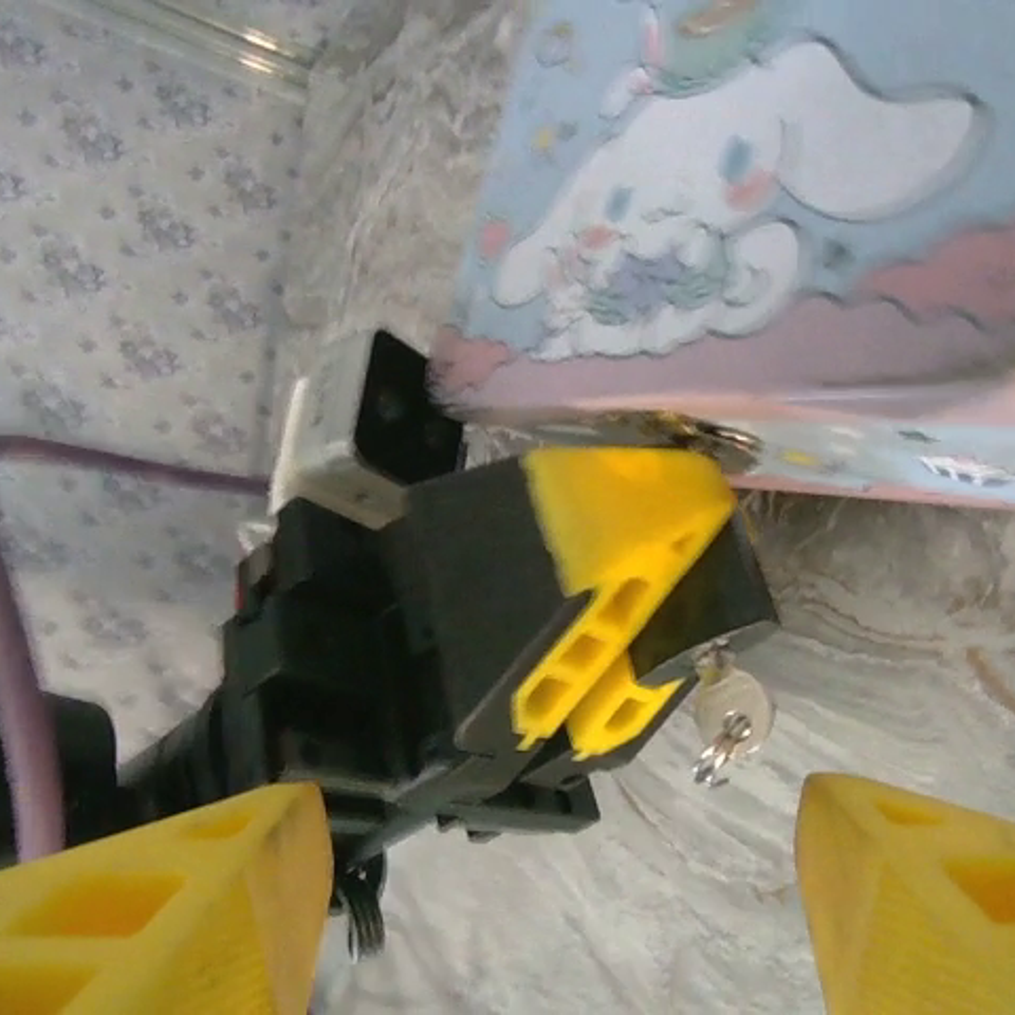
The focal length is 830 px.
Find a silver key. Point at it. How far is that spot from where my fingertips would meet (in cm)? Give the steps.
Where the fingertips would meet: at (564, 821), depth ≈ 9.3 cm
Silver key: at (736, 709), depth ≈ 15.6 cm
Forward = object depth − fingertip depth = 15.6 − 9.3 = 6.3 cm
Right of the fingertips ≈ 3.3 cm
Down from the fingertips ≈ 0.3 cm
Distance = √(forward² + right² + down²) = √(6.3² + 3.3² + 0.3²) = 7.1 cm
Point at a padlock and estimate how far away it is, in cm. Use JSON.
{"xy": [720, 614], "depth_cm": 16.0}
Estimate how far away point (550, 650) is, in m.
0.15
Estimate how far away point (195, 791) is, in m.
0.19
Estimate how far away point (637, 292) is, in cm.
16.1
